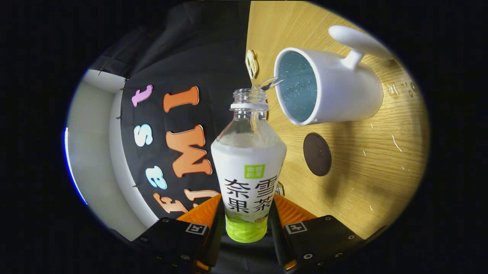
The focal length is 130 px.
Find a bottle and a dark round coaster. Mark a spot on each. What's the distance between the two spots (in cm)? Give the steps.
Bottle: at (248, 148), depth: about 7.8 cm
Dark round coaster: at (317, 156), depth: about 21.0 cm
Gap in the image plane: about 13.6 cm
Depth gap = 21.0 - 7.8 = 13.2 cm
Distance = sqrt(gap in the image plane^2 + depth gap^2) = sqrt(13.6^2 + 13.2^2) = 19.0 cm
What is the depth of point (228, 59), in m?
0.72
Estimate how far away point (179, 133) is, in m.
0.72
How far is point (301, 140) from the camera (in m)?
0.27
